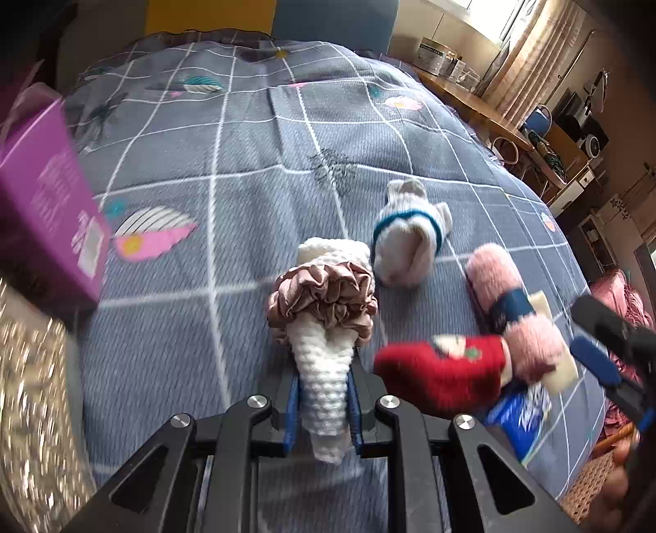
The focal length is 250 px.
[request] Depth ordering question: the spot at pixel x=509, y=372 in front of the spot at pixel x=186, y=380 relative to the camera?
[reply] no
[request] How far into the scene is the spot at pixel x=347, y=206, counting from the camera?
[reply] 200 mm
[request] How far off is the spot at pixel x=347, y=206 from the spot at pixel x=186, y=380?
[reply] 173 mm
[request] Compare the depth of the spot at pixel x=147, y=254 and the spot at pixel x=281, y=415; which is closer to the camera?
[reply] the spot at pixel x=281, y=415
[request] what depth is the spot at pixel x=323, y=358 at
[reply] 94 mm
